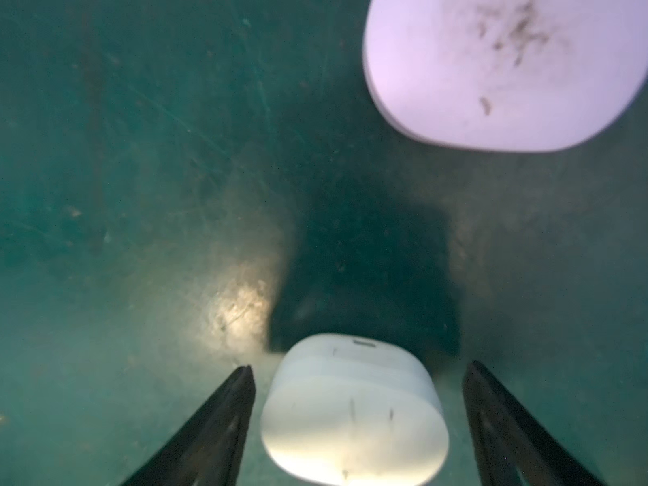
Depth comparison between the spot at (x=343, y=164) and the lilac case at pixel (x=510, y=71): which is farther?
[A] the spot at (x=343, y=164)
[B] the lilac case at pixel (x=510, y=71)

[A] the spot at (x=343, y=164)

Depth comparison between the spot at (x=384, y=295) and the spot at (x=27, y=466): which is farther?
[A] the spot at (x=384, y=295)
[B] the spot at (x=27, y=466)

[B] the spot at (x=27, y=466)

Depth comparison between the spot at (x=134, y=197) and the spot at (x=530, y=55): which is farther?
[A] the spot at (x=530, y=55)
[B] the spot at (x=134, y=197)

[B] the spot at (x=134, y=197)

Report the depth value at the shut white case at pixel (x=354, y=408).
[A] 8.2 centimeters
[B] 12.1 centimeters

[A] 8.2 centimeters

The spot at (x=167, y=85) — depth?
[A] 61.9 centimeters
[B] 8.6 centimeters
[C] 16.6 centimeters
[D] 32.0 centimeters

[B] 8.6 centimeters

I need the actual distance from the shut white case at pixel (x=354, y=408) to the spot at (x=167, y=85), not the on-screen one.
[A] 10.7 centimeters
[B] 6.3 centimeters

[A] 10.7 centimeters

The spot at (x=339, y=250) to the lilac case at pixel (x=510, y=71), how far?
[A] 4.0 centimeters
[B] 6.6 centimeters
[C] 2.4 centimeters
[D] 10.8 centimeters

[B] 6.6 centimeters

